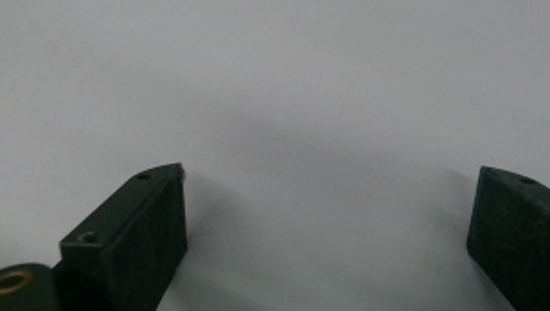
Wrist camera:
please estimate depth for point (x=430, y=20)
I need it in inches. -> Point (x=430, y=20) sits about 5.7 inches away.
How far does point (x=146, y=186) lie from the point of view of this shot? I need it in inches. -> Depth: 2.9 inches.
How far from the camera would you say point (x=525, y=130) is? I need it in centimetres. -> That's 11.8 centimetres.
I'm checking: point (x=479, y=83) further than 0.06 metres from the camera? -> yes
